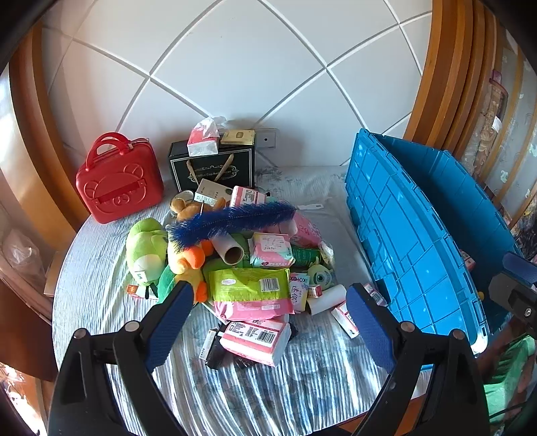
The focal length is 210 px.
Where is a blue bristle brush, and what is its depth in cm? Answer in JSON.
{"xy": [185, 233], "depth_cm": 36.1}
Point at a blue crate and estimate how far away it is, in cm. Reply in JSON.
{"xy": [418, 267], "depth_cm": 29.1}
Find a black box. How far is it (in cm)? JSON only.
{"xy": [239, 173], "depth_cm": 67.8}
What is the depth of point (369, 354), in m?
0.387
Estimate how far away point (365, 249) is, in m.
0.544
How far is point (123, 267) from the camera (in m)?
0.507
